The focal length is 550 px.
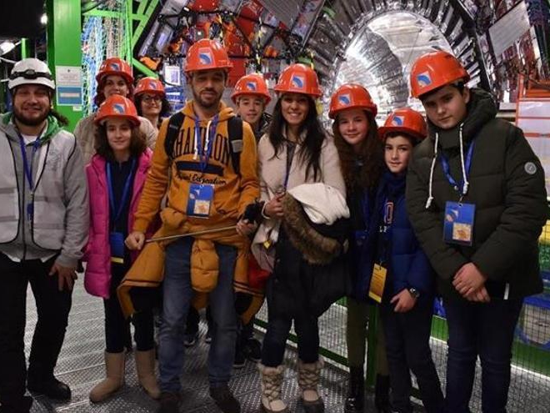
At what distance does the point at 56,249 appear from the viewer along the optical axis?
220 cm

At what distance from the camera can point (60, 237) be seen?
7.23 feet

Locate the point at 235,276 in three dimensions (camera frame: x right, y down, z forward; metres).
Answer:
(-0.17, 0.30, 2.31)

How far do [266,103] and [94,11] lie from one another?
449 cm

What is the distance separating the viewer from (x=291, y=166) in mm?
2271

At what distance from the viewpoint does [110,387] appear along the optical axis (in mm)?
2518

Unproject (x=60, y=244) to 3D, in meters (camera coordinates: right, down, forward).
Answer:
(-0.88, 0.15, 2.20)

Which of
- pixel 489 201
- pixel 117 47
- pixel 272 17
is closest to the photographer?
pixel 489 201

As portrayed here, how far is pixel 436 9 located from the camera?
3967 mm

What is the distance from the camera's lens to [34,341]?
2.48 m

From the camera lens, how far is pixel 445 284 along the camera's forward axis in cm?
193

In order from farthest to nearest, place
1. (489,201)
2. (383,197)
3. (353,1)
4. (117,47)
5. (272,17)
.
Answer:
(117,47)
(272,17)
(353,1)
(383,197)
(489,201)

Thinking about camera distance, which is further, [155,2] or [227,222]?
[155,2]

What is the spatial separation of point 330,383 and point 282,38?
11.5 ft

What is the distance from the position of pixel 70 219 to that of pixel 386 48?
3010mm

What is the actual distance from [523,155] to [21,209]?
5.98 feet

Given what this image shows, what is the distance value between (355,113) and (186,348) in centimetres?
174

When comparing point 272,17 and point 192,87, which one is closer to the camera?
point 192,87

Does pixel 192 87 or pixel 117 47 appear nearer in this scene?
pixel 192 87

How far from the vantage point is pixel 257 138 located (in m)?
2.71

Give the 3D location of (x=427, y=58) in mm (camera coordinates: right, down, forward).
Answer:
(515, -498, 1867)

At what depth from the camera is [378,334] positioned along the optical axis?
7.76 feet

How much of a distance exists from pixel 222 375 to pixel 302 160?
0.99 meters
